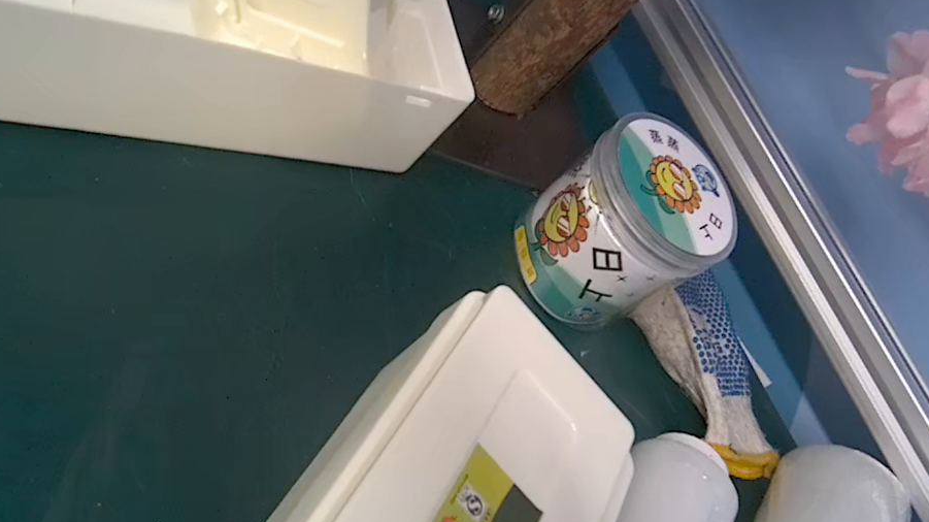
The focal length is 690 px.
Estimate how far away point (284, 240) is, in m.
0.336
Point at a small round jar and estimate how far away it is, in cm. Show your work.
Position in the image: (626, 227)
Opposite edges: (579, 160), (659, 289)
Span in pixels = √((659 − 579)² + (289 − 160)²) = 152 px
Real span ≈ 7.4 cm
Distance = focal length × real span / span in pixels = 690 × 7.4 / 152 = 33.6 cm
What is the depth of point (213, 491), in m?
0.269
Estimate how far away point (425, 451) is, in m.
0.215
